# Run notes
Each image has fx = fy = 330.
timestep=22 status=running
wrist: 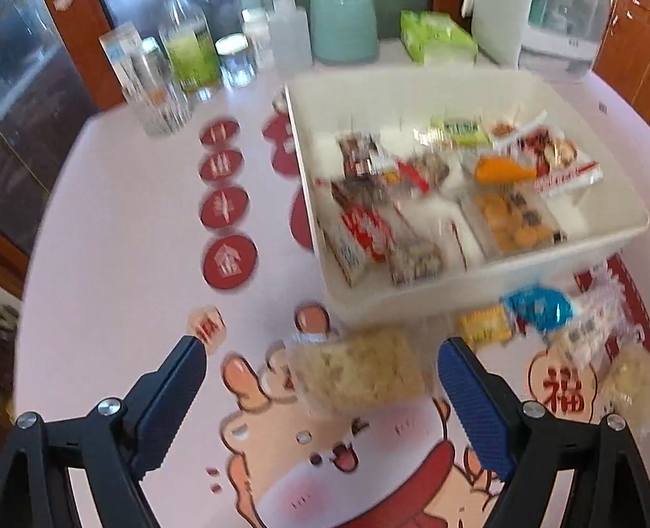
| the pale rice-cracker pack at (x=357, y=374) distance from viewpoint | 21 cm |
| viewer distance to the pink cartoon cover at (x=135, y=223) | 33 cm |
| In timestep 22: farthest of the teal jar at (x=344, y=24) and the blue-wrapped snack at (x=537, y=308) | the teal jar |
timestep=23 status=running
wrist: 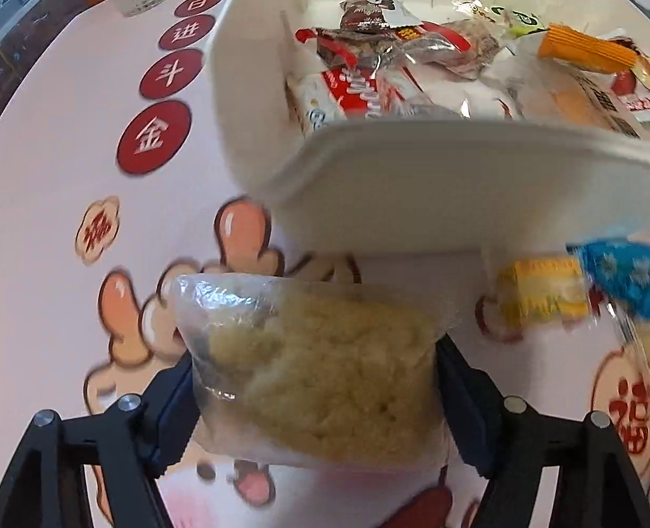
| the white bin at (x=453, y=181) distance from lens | 7 cm |
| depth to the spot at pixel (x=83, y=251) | 15 cm |
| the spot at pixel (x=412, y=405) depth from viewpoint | 8 cm |
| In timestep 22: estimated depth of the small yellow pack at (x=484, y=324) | 23 cm |
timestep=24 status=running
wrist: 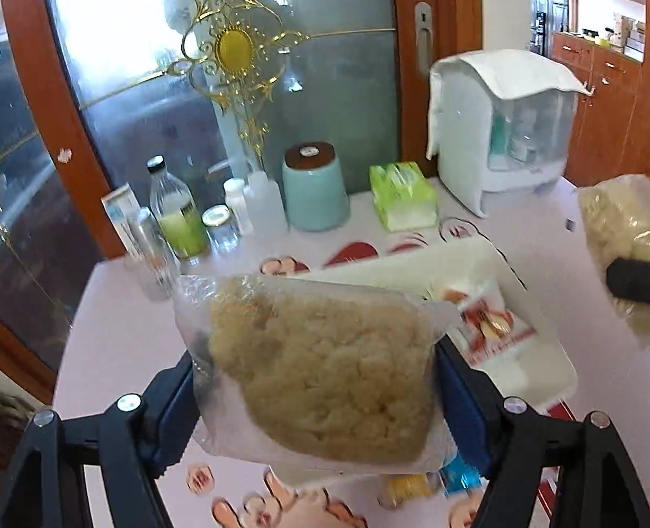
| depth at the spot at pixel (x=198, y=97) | 48 cm |
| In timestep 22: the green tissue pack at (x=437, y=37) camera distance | 39 cm |
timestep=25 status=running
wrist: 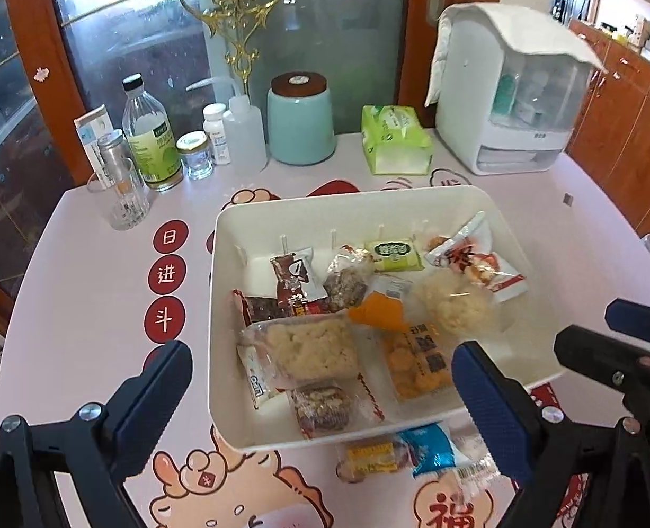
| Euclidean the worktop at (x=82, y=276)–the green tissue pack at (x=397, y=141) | 52 cm |
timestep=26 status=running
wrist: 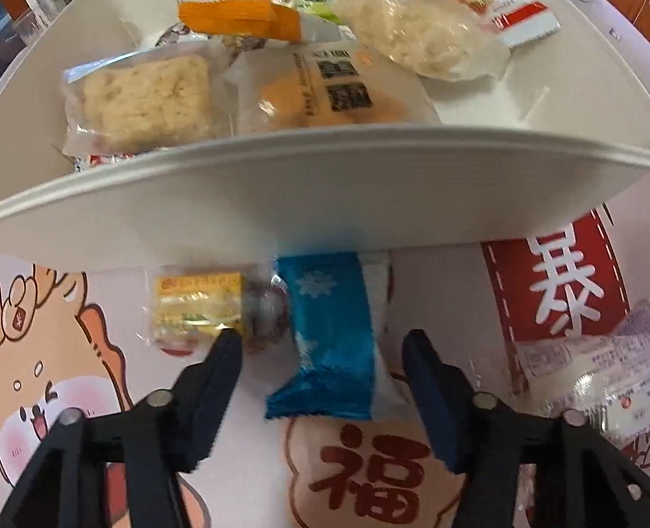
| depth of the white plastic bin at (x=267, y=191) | 8 cm |
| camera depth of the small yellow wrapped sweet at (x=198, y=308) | 12 cm |
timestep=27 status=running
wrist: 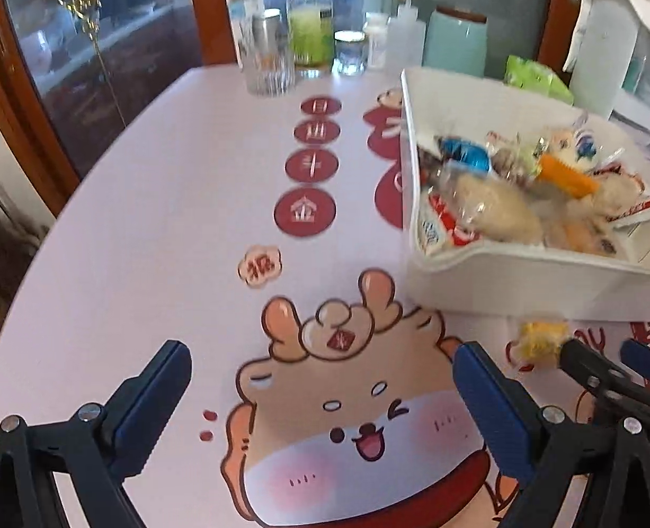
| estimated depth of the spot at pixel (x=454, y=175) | 24 cm |
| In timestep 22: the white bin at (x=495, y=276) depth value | 19 cm |
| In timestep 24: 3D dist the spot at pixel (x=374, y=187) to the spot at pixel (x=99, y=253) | 60 cm |
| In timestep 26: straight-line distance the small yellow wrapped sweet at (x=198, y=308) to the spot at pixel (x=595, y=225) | 22 cm |
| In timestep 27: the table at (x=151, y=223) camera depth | 29 cm |
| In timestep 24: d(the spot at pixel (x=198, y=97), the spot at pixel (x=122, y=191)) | 23 cm |
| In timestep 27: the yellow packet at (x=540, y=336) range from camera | 19 cm |
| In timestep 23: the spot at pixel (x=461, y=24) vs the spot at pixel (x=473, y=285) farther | the spot at pixel (x=461, y=24) |
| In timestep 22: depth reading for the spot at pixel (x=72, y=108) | 124 cm |
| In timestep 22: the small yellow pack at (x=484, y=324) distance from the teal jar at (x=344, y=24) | 45 cm |
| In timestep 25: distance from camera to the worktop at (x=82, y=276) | 39 cm |
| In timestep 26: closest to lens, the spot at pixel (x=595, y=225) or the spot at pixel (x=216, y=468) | the spot at pixel (x=216, y=468) |
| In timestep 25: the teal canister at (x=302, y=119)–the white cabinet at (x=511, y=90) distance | 35 cm |
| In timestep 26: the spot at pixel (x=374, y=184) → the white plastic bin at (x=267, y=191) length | 3 cm |
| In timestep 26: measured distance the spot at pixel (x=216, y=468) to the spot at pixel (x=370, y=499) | 7 cm |
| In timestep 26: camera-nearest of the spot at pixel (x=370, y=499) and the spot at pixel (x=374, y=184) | the spot at pixel (x=374, y=184) |
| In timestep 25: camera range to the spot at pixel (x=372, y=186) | 49 cm |
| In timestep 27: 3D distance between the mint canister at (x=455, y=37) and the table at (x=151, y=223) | 50 cm |
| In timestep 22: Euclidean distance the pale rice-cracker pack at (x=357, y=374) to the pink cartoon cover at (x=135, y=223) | 30 cm |
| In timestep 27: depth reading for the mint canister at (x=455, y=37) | 39 cm |
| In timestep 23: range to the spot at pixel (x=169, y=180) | 16 cm |
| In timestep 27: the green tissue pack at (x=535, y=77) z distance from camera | 38 cm |
